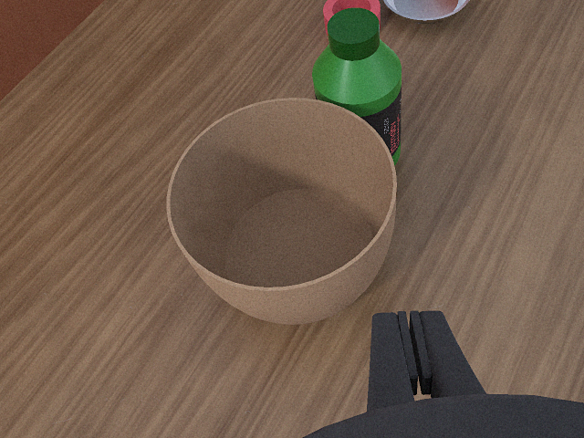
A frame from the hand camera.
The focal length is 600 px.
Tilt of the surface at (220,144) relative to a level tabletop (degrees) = 88
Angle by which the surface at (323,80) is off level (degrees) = 57
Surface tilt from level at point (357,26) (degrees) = 0
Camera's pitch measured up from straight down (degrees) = 33
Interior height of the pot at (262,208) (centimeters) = 7.7
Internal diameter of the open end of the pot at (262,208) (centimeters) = 12.4
